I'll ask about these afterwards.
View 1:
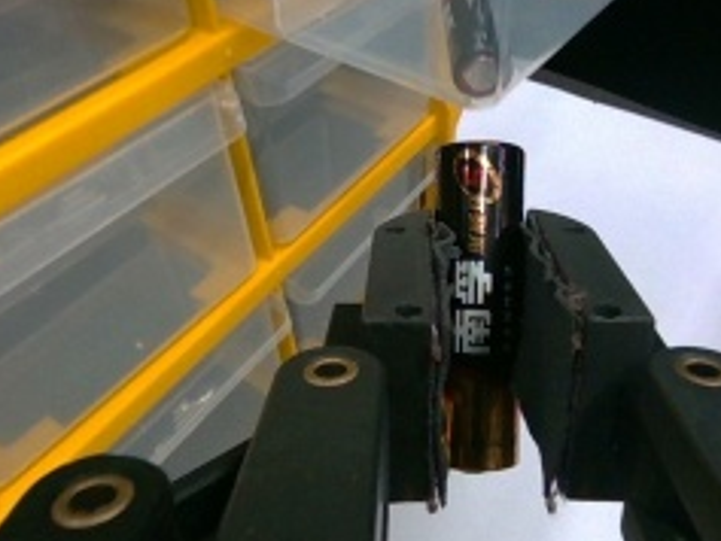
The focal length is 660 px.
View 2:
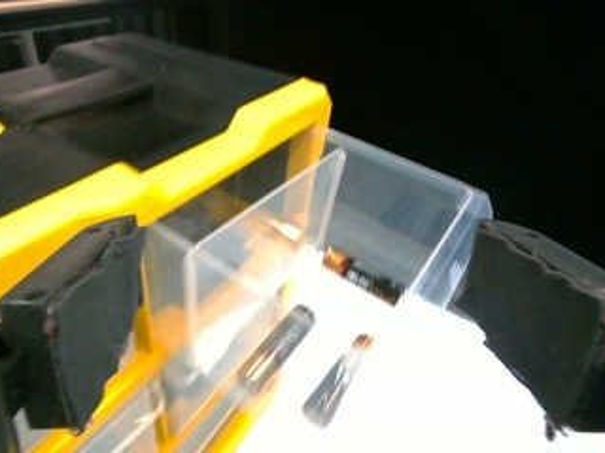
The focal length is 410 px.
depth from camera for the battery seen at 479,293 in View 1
It's roughly 3.6 inches from the lens.
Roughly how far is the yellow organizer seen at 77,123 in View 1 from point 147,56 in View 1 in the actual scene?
About 1.2 inches.
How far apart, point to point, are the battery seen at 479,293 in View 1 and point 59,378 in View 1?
6.2 inches
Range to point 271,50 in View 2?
The camera is 50.3 inches from point 271,50 in View 2.
